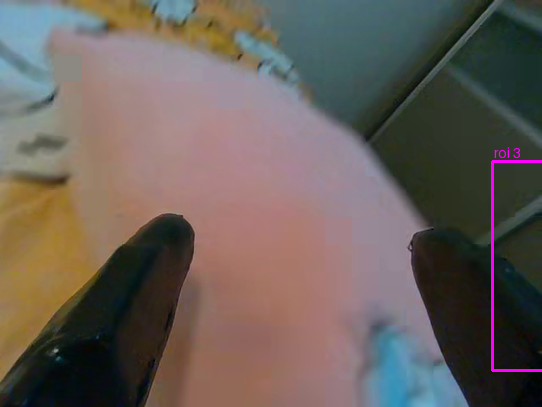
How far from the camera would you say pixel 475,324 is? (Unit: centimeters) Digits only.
7.3

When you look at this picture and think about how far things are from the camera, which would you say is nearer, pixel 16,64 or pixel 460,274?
pixel 460,274

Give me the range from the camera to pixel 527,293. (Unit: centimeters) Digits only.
6.7

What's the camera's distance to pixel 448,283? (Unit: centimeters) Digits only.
8.4

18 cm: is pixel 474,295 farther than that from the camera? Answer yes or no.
no

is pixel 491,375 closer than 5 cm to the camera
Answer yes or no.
no

